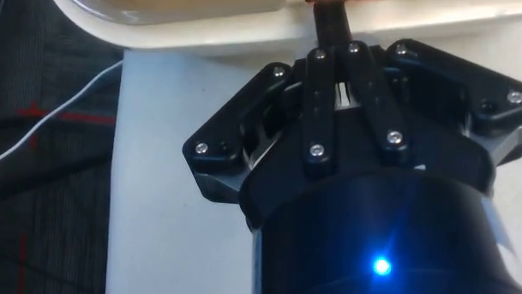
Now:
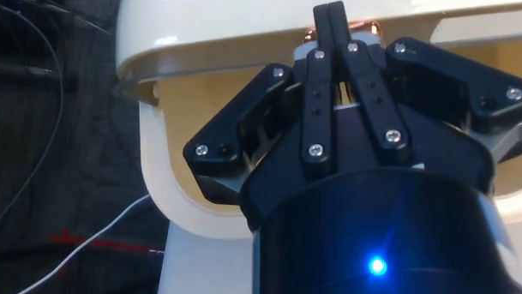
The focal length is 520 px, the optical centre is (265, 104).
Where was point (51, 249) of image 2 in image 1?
[17, 122]
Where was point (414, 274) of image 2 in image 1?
on the gripper
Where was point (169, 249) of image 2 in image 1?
[121, 110]
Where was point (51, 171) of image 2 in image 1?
[8, 40]
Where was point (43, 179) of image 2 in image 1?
[1, 50]
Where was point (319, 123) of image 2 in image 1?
moved
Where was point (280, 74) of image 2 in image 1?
moved
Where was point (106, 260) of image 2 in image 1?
[78, 132]
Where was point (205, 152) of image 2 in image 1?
moved
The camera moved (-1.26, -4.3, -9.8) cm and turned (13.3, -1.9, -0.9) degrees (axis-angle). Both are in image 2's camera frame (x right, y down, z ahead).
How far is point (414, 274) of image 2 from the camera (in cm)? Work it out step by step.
Same point in image 1: it moves with the camera, so can't triangulate
Estimated depth: about 10.6 cm
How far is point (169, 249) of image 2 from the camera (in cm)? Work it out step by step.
Same point in image 1: (121, 110)
Lens distortion: small
Corrected for the turn = (121, 110) rotated by (-13.3, 1.9, 0.9) degrees = (134, 230)
Shift in x = 134 - 169 = -35 px
Pixels from centre = 134 - 265 = -131 px
Depth = (focal length * move right - pixels from centre * move ahead) / shift = (520 * (-1.26) - (-131) * (-9.8)) / (-35) = (-655.2 - 1283.8) / (-35) = -1939 / (-35) = 55.4 cm
